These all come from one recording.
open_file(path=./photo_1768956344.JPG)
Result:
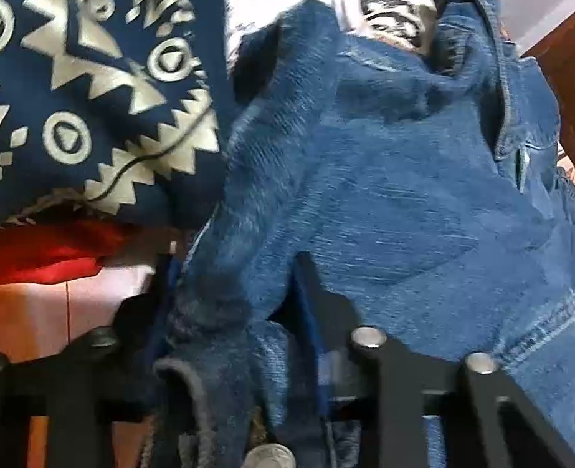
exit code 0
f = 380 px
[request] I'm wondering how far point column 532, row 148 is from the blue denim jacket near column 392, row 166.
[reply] 18.5 centimeters
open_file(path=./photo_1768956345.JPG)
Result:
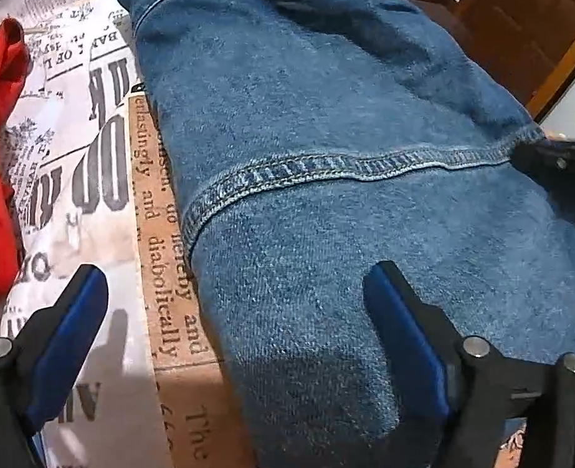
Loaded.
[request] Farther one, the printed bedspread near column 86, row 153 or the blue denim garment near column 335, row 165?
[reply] the printed bedspread
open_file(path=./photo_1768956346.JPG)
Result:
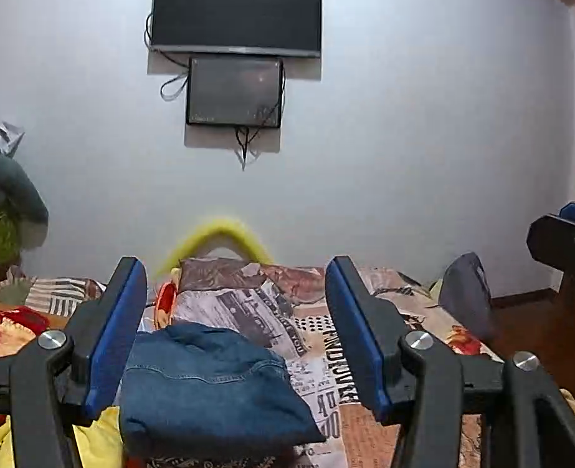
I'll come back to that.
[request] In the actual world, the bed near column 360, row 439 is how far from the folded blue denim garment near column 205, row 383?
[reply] 25.3 centimeters
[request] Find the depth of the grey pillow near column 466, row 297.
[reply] 163.3 centimeters
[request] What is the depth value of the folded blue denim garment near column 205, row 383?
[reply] 48.5 centimeters
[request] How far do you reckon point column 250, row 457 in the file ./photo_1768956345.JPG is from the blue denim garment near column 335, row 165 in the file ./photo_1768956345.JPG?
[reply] 11.7 centimeters
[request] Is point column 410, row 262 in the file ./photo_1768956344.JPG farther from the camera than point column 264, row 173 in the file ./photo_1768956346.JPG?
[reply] no
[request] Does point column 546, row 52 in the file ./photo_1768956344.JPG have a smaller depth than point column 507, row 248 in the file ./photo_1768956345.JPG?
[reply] no
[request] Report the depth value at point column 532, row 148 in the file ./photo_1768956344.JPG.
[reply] 25.0 centimeters
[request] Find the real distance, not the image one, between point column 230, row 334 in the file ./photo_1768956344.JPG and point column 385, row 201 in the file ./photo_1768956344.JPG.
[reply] 7.6 centimeters
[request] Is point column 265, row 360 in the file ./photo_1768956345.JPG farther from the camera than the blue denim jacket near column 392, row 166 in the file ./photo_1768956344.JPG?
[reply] no
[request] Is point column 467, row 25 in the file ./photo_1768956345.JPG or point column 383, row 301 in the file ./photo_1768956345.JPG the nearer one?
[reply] point column 383, row 301 in the file ./photo_1768956345.JPG
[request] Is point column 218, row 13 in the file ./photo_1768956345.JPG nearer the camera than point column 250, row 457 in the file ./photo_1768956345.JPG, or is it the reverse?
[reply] point column 250, row 457 in the file ./photo_1768956345.JPG
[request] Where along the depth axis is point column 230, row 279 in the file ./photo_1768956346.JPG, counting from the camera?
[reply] 89.5 centimeters
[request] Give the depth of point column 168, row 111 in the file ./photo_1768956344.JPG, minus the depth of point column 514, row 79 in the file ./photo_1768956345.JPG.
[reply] -144.7 centimeters
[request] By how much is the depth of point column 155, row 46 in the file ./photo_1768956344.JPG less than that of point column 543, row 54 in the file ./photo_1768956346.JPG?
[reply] 153.9 centimeters
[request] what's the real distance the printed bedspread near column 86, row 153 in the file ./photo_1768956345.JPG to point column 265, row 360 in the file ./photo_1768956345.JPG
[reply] 14.7 centimeters
